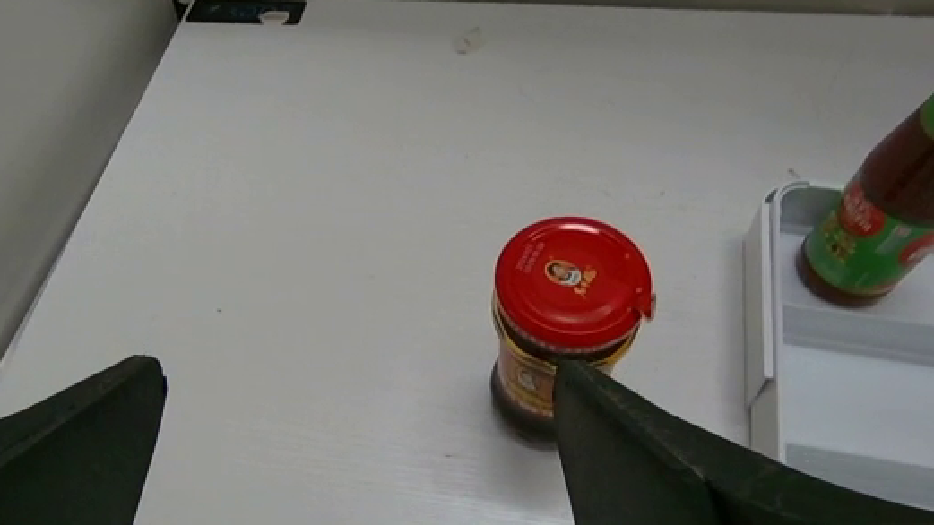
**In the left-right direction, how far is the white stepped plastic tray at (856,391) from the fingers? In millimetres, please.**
right by 270 millimetres

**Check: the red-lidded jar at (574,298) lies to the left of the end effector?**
nope

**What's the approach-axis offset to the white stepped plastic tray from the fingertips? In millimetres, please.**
124 millimetres

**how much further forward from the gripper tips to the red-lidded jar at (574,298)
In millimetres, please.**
105 millimetres

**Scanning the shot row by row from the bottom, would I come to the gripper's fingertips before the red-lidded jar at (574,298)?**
yep

